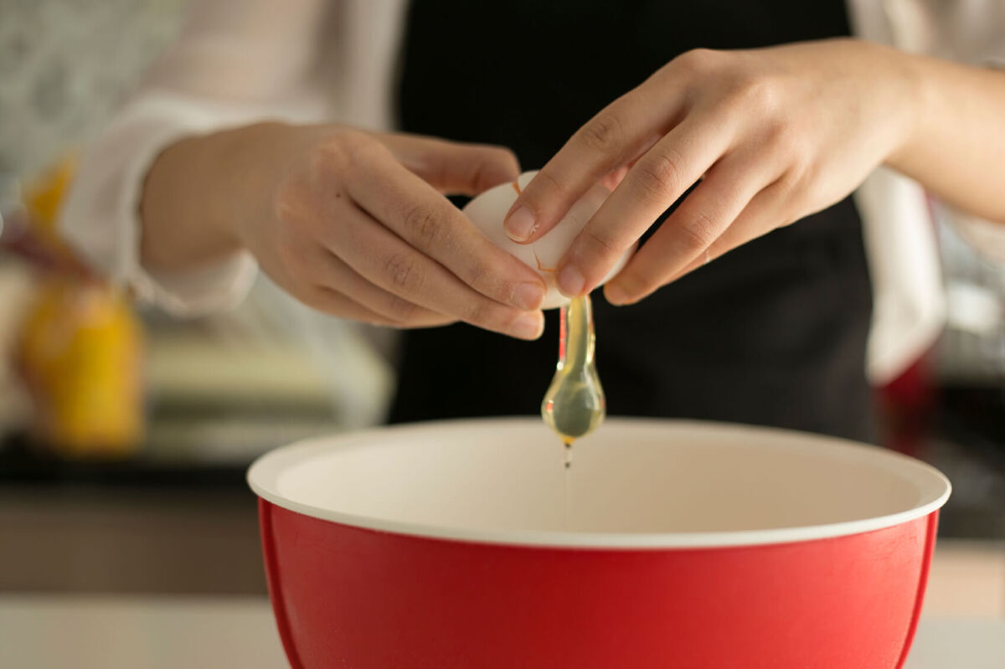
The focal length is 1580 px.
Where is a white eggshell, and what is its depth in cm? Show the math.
Position in the image: (544, 245)
Edges: (468, 203), (623, 265)
Apparent size = √((623 - 468)² + (265 - 203)²) = 167 px
True size ≈ 5.8 cm
Distance = focal length × true size / apparent size = 1580 × 5.8 / 167 = 54.9 cm
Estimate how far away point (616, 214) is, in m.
0.517
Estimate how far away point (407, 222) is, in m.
0.546
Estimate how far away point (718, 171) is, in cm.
52.9
